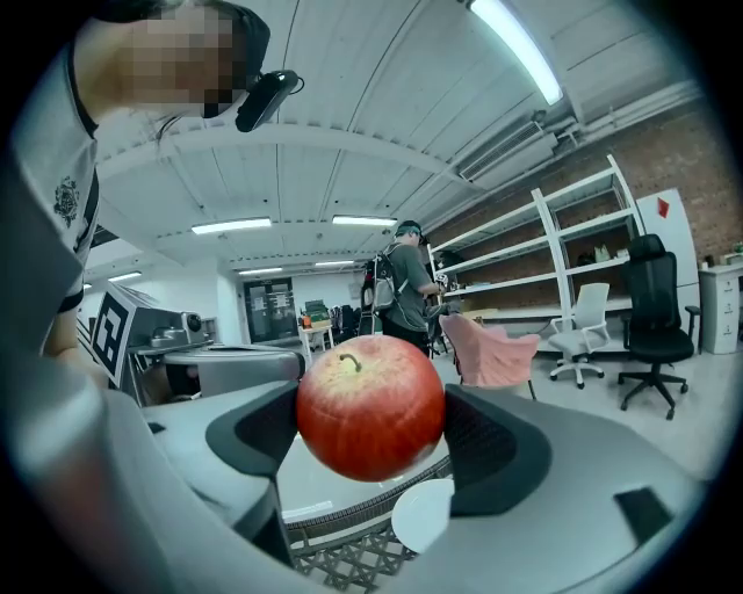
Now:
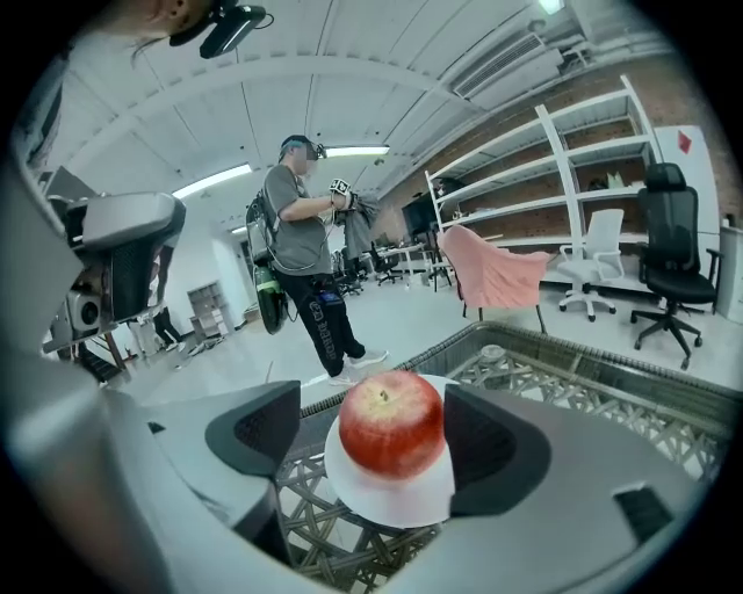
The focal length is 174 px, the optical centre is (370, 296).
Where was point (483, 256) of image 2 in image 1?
[481, 342]
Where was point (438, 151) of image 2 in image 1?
[440, 224]
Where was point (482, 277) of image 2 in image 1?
[479, 360]
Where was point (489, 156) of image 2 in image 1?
[486, 233]
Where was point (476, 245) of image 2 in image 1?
[475, 332]
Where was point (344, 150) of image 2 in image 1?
[356, 219]
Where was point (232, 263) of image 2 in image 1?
[232, 302]
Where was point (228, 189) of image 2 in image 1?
[244, 234]
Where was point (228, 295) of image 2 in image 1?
[223, 333]
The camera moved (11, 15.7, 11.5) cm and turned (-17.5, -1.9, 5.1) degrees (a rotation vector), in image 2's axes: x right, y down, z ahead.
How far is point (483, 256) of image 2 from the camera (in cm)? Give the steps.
Match in image 1: (481, 342)
Lens distortion: too large to triangulate
Depth by eye ≈ 95.2 cm
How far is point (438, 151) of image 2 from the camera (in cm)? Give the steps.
Match in image 1: (440, 224)
Lens distortion: too large to triangulate
Depth by eye ≈ 267.0 cm
